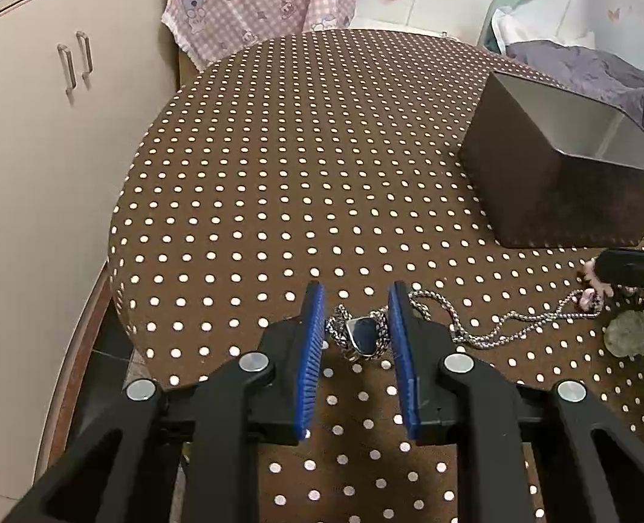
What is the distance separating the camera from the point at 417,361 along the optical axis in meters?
0.082

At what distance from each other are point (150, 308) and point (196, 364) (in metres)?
0.033

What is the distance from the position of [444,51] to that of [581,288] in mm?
348

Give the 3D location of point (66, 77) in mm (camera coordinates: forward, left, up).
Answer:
(525, 502, 319)

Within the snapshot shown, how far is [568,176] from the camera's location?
15.1 centimetres

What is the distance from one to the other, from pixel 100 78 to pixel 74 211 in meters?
0.293

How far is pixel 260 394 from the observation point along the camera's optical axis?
3.03 inches

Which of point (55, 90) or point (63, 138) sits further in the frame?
point (63, 138)

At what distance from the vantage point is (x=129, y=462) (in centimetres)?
5.4

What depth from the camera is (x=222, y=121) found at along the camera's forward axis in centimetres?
23.4

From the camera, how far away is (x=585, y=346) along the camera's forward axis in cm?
15.5

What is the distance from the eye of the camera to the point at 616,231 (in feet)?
0.621

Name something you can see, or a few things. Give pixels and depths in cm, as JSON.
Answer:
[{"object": "blue-stoned pendant", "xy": [362, 332], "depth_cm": 13.2}, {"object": "dotted desk", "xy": [293, 165], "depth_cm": 21.4}]

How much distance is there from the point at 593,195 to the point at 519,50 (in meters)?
1.453

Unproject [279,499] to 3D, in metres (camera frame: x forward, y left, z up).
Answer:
(0.108, 0.016, -0.082)

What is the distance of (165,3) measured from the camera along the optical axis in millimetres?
809

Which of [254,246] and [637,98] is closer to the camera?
[254,246]

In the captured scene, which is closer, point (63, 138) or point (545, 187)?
point (545, 187)
